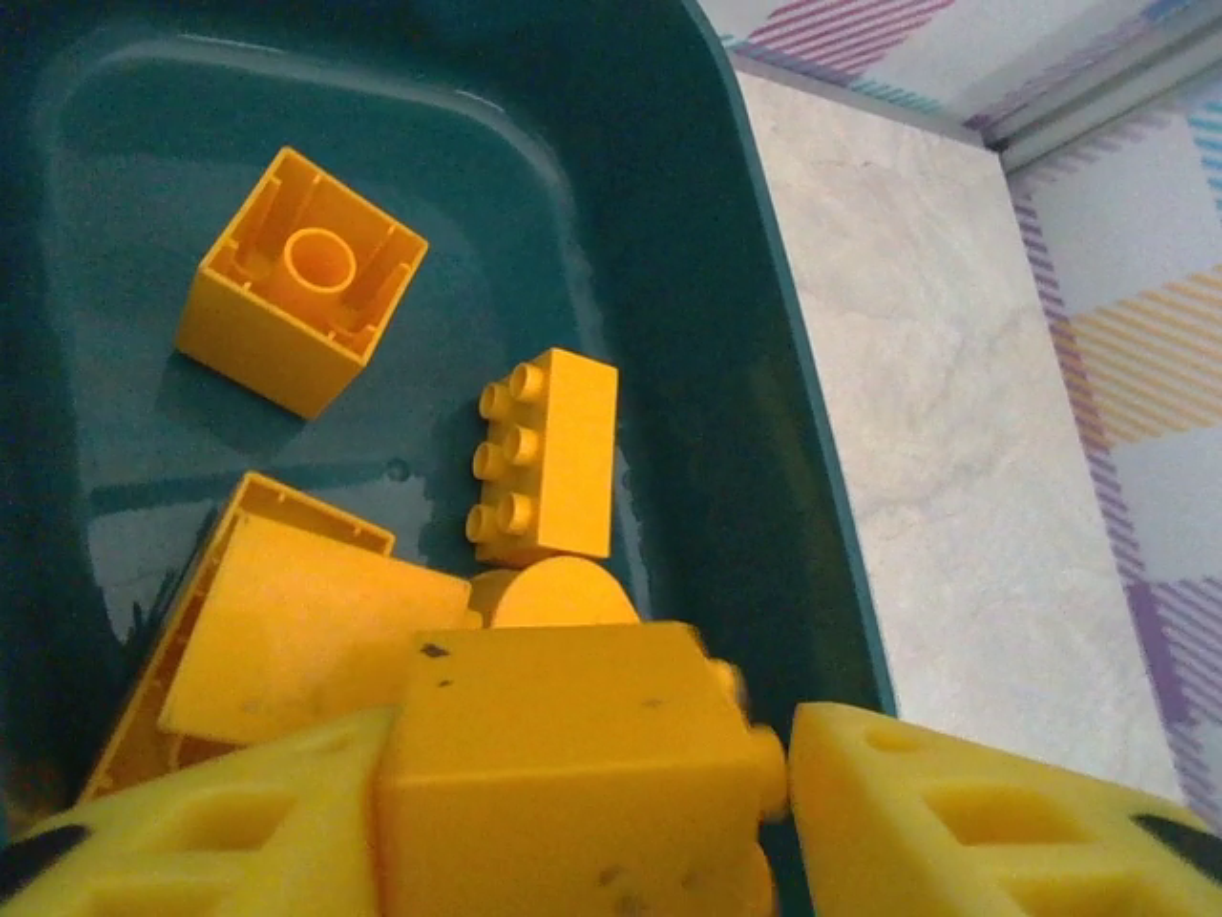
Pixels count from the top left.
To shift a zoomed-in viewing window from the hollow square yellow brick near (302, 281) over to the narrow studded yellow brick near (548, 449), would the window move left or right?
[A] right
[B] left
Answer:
[A] right
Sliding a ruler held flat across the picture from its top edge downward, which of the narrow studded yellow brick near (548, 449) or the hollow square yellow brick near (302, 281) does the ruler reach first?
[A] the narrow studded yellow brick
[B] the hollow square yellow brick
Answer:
[B] the hollow square yellow brick
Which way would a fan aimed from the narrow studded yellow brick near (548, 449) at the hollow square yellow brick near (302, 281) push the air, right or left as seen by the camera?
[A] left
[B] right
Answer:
[A] left
